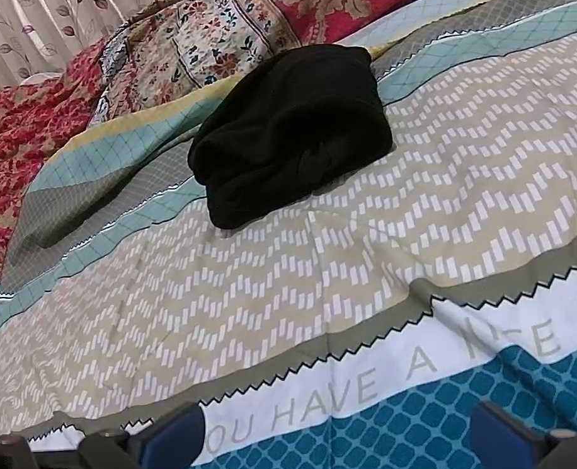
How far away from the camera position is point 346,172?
384 millimetres

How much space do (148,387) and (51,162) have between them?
26.79 inches

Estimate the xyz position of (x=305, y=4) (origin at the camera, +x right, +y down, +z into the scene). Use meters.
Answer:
(0.017, -0.342, 0.644)

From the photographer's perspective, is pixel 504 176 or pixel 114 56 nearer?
pixel 504 176

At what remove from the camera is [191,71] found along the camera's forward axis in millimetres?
695

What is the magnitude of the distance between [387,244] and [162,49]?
2.077 ft

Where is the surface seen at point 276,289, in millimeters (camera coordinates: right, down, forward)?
(-8, 37, 327)

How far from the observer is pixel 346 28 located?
65.4 centimetres

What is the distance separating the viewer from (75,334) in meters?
0.429

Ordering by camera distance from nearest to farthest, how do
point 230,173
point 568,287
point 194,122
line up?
point 568,287 < point 230,173 < point 194,122

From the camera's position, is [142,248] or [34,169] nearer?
[142,248]

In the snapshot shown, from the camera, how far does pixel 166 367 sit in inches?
12.91

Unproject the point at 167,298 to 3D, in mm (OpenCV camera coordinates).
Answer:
(-102, 52, 387)

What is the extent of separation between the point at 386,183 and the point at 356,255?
0.077m

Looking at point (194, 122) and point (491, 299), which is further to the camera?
point (194, 122)

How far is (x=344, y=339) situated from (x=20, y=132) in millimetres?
1062

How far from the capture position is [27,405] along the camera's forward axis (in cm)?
39.8

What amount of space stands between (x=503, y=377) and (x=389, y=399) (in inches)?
2.10

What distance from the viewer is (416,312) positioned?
0.234 meters

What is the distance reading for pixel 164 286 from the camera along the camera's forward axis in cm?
40.8

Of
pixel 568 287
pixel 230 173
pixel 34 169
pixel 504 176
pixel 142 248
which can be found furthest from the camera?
pixel 34 169

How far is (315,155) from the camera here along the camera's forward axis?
0.379 m

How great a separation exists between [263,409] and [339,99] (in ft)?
0.788
